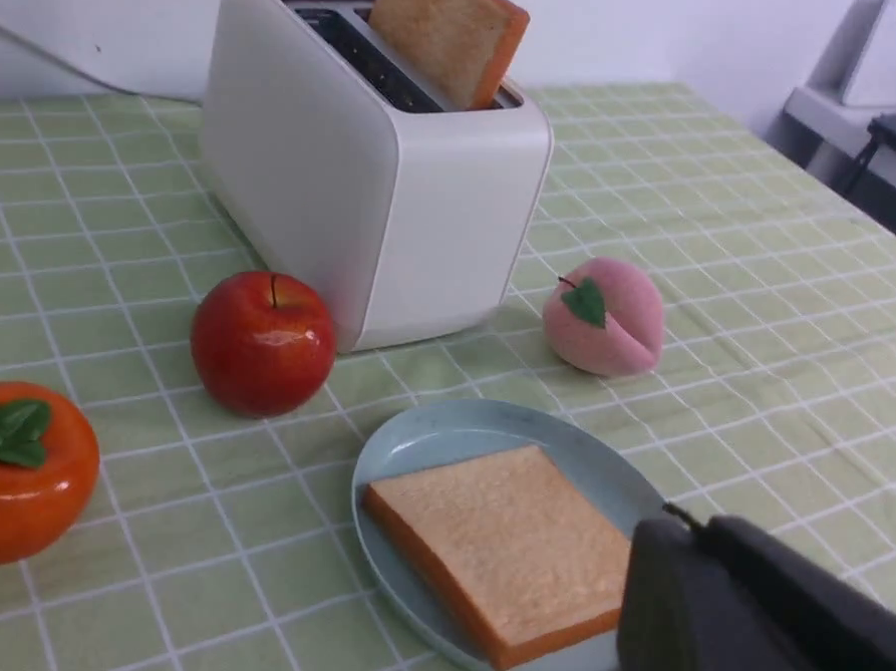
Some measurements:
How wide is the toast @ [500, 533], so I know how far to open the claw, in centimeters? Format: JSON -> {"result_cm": 11.2}
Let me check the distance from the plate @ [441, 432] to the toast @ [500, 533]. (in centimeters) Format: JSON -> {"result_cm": 9.7}
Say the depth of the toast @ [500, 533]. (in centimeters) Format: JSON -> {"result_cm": 45.2}
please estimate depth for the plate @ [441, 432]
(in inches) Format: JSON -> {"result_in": 21.1}
